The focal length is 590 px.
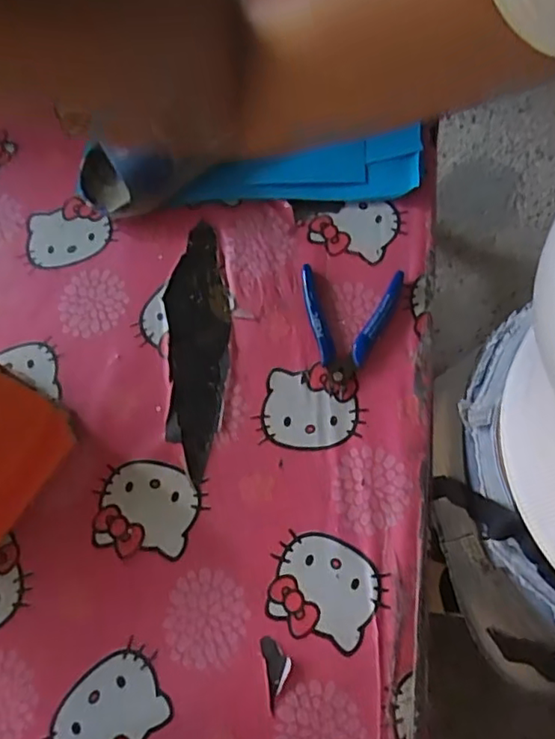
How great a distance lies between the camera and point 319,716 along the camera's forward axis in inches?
15.90

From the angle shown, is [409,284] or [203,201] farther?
[203,201]

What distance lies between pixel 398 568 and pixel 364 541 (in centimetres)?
3.2

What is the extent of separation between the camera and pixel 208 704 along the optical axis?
0.421m

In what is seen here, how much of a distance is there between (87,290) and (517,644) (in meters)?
0.505

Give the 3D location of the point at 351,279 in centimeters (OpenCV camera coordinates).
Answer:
(6.8, -8.0, 52.1)

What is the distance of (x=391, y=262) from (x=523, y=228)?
108.1 cm

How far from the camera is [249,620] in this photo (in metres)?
0.435

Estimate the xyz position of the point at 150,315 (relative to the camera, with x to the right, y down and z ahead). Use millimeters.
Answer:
(-109, -47, 539)

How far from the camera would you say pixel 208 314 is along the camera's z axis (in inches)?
21.05

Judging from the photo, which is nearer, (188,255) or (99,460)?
(99,460)

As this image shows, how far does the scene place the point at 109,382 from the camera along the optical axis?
0.521 metres

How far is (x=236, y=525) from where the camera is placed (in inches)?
18.20

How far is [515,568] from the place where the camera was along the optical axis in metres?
0.391

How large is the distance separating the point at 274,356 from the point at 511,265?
3.558 feet

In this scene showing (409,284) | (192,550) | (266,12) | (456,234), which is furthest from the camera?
(456,234)

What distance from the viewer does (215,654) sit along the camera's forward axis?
431mm

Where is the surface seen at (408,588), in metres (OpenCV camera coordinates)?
(0.098, 0.162, 0.423)

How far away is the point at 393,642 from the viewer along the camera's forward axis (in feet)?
1.345

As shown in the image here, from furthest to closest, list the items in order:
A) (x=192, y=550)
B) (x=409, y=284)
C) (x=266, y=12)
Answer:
(x=409, y=284) > (x=192, y=550) > (x=266, y=12)

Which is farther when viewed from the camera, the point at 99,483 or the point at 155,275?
the point at 155,275

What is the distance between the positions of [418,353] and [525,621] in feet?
0.806

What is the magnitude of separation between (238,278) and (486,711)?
982mm
